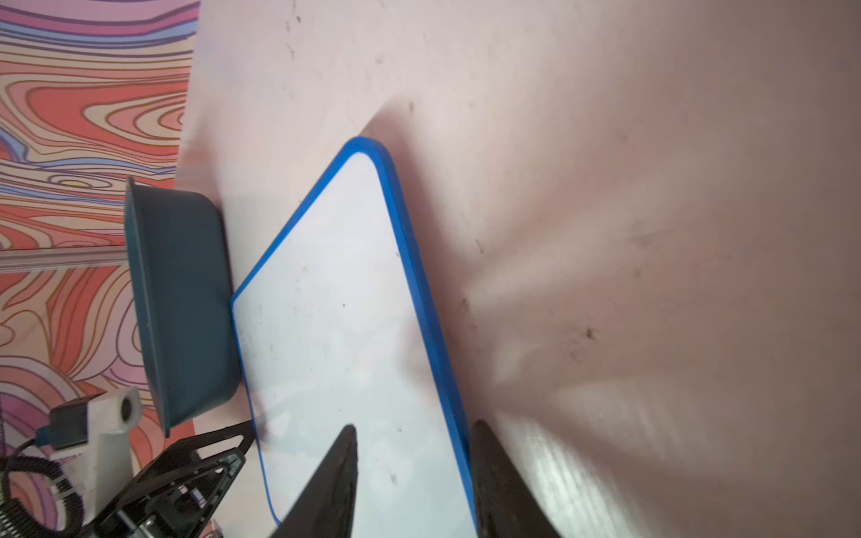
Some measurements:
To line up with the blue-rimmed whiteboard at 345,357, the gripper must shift left.
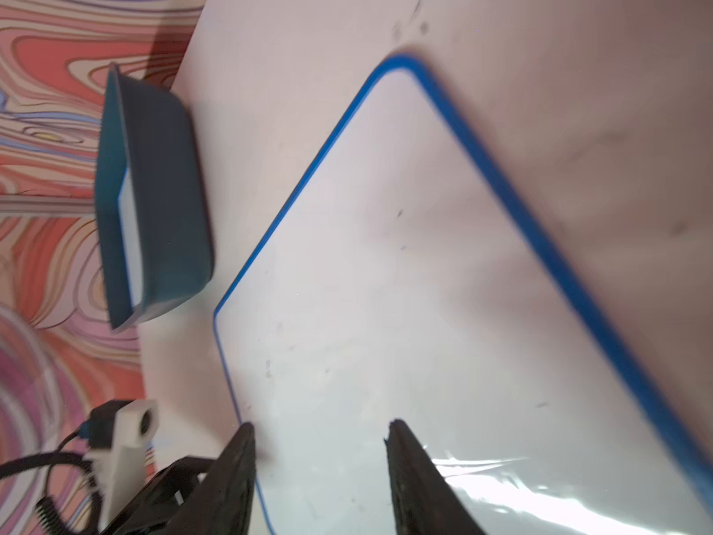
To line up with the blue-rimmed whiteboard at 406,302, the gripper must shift right.
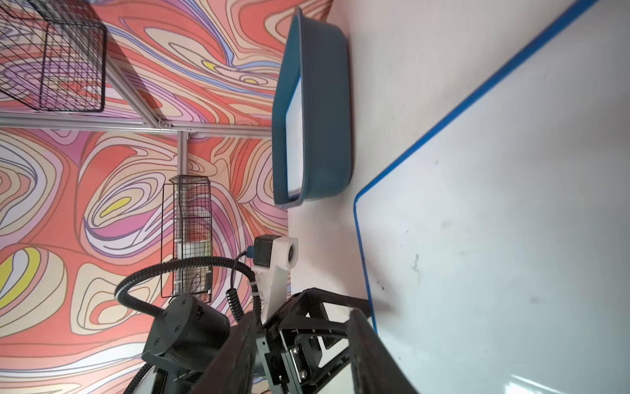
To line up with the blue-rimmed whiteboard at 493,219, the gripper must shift right.
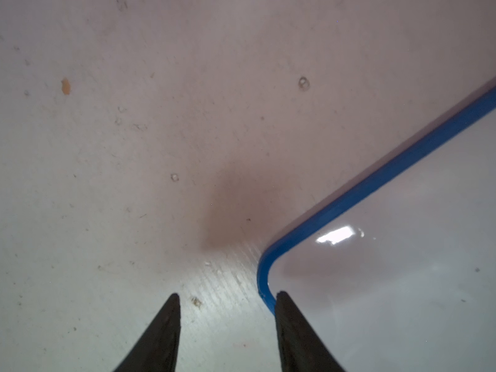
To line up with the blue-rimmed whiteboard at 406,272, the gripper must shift right.
